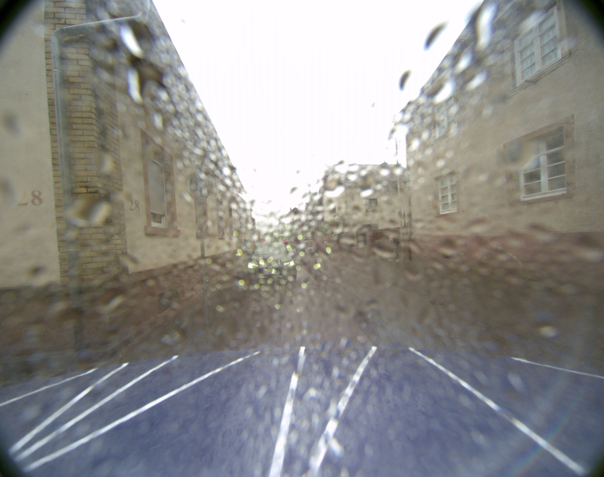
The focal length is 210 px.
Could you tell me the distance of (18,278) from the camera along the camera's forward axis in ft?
9.04

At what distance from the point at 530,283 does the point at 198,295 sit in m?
7.72

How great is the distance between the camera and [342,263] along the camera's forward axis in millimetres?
12373

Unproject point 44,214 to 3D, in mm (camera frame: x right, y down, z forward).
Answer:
(-3422, -349, 2803)

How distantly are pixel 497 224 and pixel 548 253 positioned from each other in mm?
1429

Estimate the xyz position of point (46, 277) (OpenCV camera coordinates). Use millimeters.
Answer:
(-3401, 484, 2809)

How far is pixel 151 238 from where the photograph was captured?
428cm

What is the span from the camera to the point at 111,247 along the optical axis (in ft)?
10.5

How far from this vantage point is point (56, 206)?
8.82ft

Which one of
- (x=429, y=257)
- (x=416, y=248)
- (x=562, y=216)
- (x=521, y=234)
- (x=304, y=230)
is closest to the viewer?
(x=562, y=216)

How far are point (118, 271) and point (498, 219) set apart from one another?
898 centimetres

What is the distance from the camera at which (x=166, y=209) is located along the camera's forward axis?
5130mm

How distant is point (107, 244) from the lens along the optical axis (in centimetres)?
315

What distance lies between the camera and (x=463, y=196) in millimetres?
7160

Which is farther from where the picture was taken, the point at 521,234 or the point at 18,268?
the point at 521,234

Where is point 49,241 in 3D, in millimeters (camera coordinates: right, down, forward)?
(-3308, 8, 2769)

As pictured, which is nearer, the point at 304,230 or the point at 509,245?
the point at 509,245

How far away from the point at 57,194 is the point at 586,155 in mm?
9044

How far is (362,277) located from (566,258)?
16.9ft

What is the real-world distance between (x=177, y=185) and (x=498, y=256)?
9.27 m

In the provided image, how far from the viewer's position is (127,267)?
3.59m

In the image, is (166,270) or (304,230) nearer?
(166,270)

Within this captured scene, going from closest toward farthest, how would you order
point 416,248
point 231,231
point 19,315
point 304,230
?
point 19,315
point 416,248
point 231,231
point 304,230
